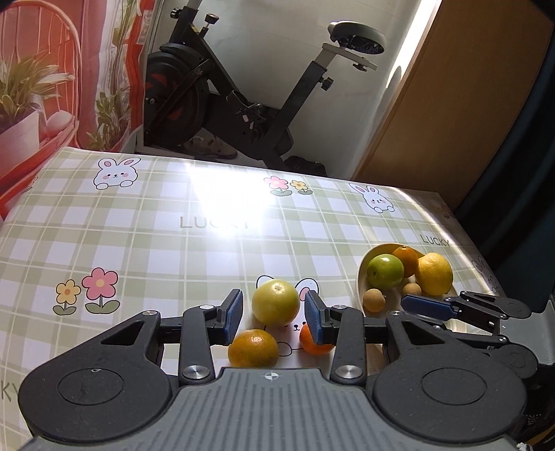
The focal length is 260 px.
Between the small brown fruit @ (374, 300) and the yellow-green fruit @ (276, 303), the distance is 12.2 cm.
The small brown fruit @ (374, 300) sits 26.9 cm from the camera.
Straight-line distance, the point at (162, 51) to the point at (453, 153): 110.9 cm.
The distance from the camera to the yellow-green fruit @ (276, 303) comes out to 22.1 cm.
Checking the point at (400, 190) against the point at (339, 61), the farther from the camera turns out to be the point at (339, 61).
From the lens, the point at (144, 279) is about 23.8 cm away.
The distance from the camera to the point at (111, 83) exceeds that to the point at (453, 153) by 8.5 cm.
